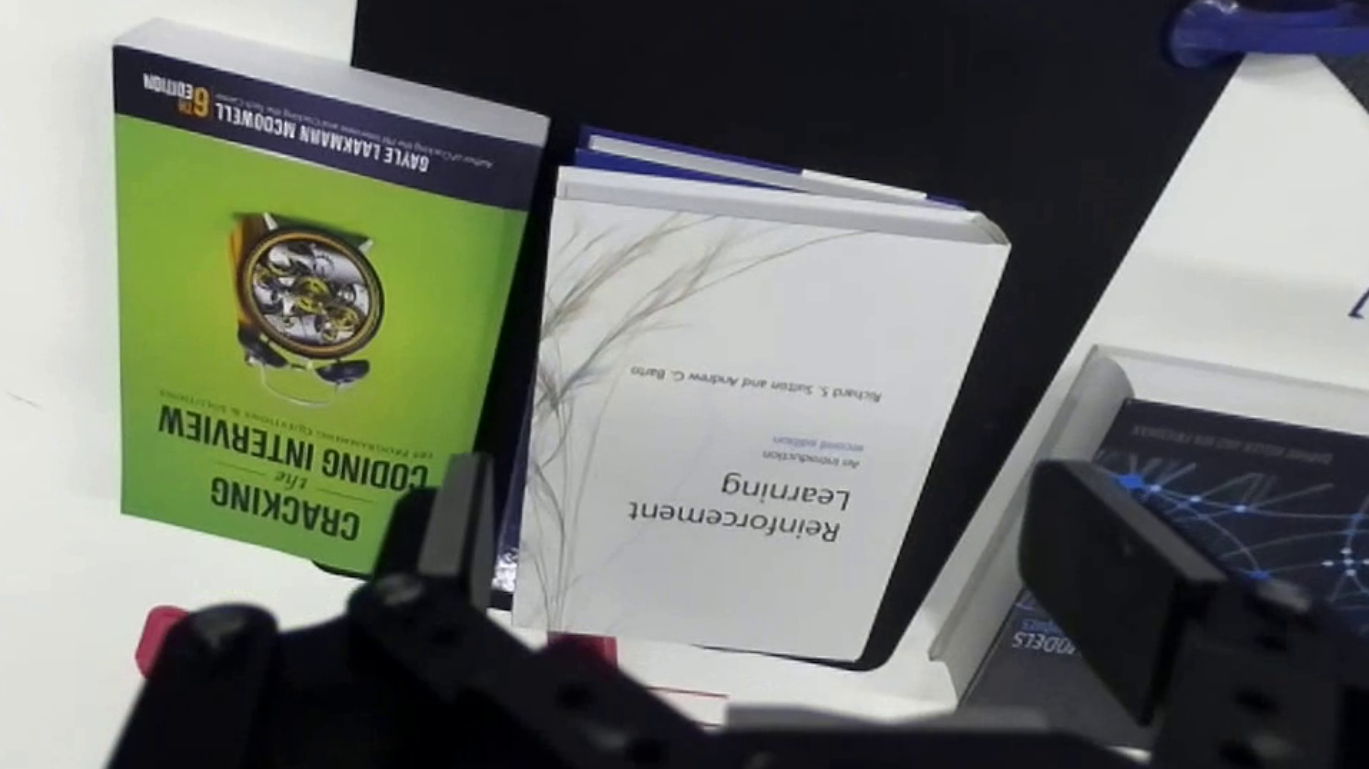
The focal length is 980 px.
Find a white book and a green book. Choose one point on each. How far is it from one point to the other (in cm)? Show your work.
White book: pixel (766, 313), depth ≈ 40.7 cm
Green book: pixel (321, 182), depth ≈ 41.7 cm
Offset in the image plane ≈ 19.6 cm
Depth offset = 41.7 - 40.7 = 1.0 cm
Distance = √(offset in the image plane² + depth offset²) = √(19.6² + 1.0²) = 19.6 cm
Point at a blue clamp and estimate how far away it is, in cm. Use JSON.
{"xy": [1281, 17], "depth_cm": 39.1}
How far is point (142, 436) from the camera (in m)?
0.497
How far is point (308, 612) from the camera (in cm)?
61.9
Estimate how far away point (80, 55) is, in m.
0.442
